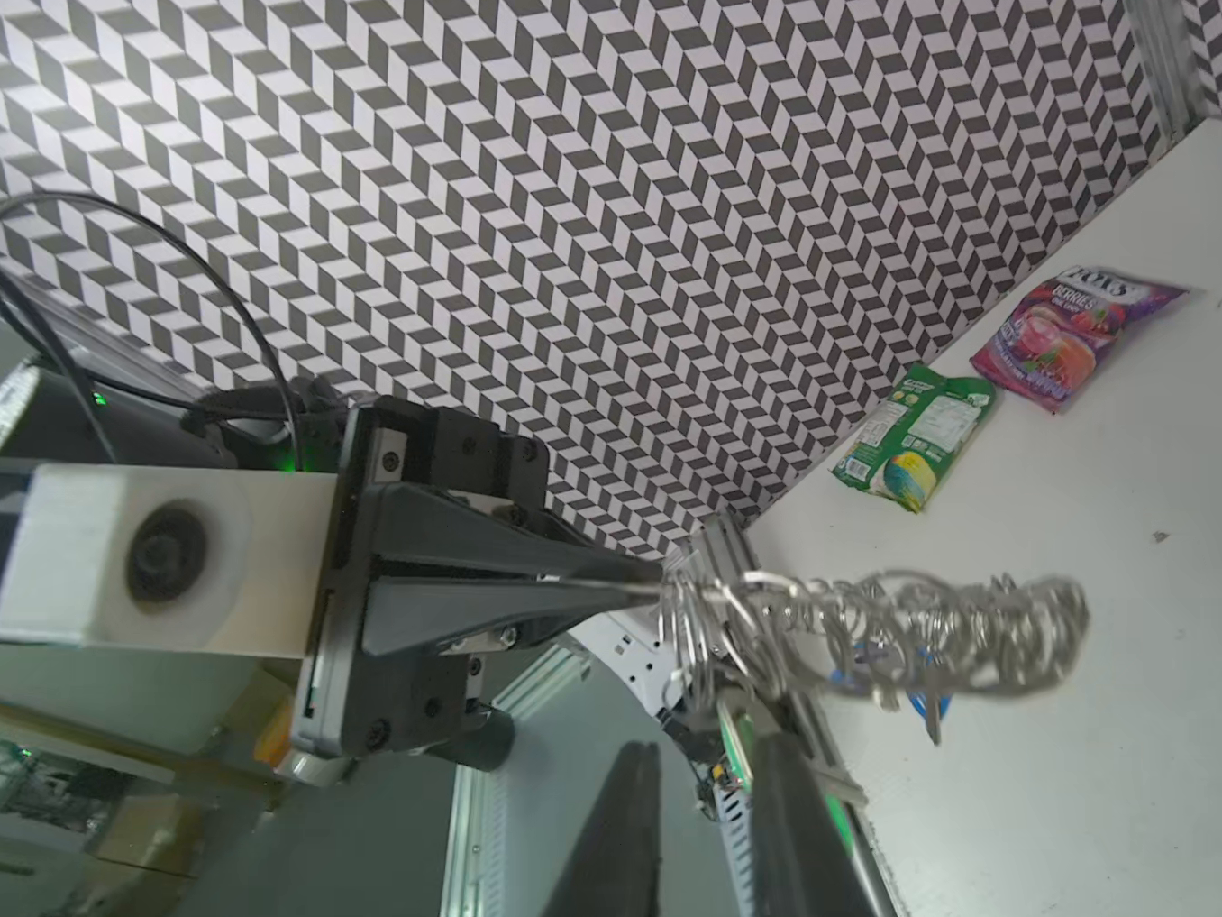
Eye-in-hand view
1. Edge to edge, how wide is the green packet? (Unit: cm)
10.5
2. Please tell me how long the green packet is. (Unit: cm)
15.3
